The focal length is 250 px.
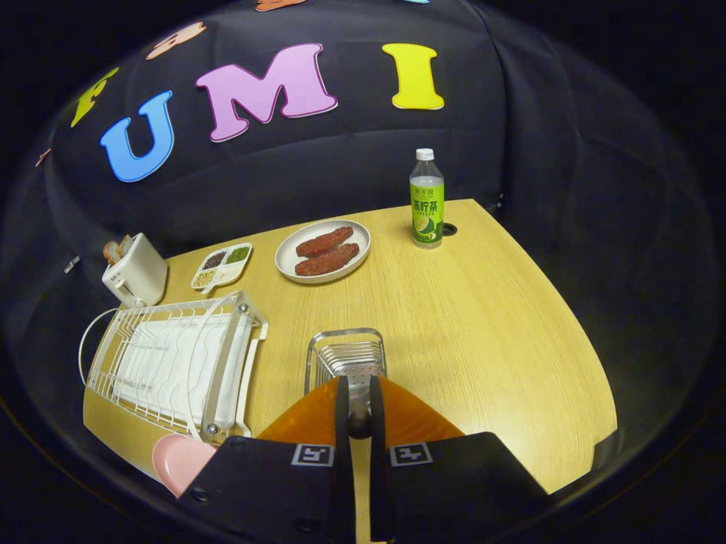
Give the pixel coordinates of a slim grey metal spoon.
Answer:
(360, 417)

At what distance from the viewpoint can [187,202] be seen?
59.2 centimetres

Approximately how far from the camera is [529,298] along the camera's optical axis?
0.325 metres

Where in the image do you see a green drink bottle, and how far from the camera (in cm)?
[426, 199], 39.5 cm

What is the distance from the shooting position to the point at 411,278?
1.339 ft

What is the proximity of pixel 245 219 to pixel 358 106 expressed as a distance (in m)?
0.497

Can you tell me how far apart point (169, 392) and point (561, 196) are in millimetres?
1108

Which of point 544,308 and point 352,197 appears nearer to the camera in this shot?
point 544,308

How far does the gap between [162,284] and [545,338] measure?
32.73 inches

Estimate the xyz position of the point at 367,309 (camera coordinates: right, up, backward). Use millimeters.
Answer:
(6, -65, -370)

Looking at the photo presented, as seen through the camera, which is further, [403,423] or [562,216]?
[562,216]

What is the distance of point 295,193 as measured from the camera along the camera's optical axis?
0.660 meters

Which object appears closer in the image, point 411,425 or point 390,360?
point 411,425

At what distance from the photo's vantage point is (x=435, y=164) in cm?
67.1

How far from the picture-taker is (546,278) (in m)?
0.350

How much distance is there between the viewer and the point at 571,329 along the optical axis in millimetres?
262

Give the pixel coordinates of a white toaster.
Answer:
(134,270)

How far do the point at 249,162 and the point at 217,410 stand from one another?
662 mm

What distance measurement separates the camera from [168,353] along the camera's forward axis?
33.7cm

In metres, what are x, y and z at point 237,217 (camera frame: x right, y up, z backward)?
(-0.381, 0.192, -0.670)

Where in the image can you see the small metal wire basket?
(346, 348)

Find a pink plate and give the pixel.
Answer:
(180,460)

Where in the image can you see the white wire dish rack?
(174, 363)
